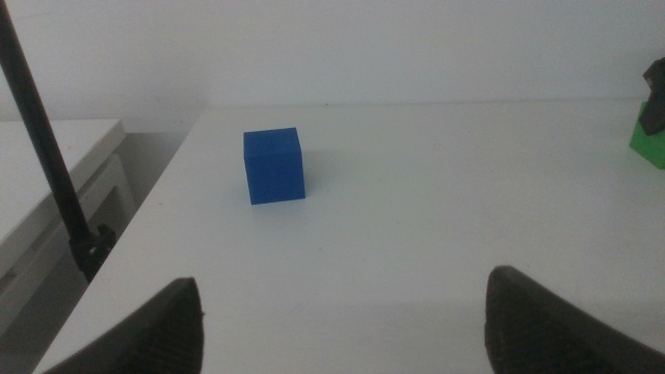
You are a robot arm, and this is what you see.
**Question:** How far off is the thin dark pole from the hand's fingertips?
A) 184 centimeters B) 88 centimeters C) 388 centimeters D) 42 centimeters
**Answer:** D

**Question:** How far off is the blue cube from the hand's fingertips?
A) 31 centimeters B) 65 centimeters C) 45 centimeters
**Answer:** A

